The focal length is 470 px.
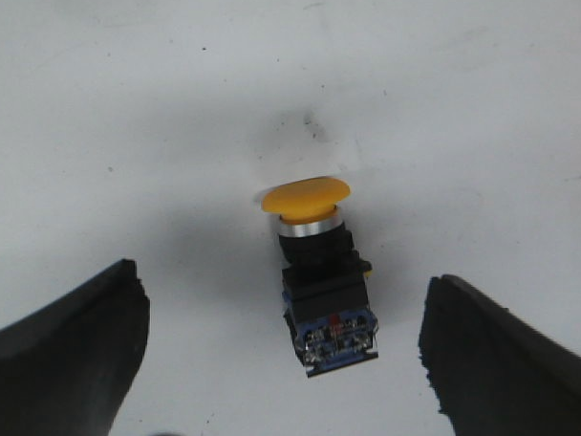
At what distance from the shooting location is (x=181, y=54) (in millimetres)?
203

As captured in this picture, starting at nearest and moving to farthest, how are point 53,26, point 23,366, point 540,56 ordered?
point 23,366 → point 53,26 → point 540,56

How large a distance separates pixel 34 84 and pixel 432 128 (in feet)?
0.58

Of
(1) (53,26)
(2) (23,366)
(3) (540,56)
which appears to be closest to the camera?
(2) (23,366)

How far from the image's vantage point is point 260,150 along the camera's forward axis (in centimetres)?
21.3

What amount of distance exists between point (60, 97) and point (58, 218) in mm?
51

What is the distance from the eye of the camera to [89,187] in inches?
8.03

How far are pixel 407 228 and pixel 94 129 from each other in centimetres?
15.0

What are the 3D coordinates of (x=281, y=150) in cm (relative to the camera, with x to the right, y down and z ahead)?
(-0.4, -3.1, 21.4)

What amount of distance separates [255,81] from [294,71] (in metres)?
0.02

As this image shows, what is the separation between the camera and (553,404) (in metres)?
0.07

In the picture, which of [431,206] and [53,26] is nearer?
[53,26]

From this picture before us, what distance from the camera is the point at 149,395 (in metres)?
0.22

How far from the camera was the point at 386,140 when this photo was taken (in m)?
0.22

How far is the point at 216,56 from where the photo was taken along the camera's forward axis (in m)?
0.20

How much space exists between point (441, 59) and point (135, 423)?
0.722ft

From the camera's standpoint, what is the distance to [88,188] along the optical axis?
0.669ft

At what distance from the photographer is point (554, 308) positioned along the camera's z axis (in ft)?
0.80

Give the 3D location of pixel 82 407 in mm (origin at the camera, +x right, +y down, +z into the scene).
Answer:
(-38, 34, 88)

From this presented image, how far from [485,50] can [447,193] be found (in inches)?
2.80

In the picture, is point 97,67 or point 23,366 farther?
point 97,67

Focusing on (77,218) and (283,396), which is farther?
(283,396)

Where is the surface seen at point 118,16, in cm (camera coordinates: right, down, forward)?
(-7.3, -8.5, 19.8)
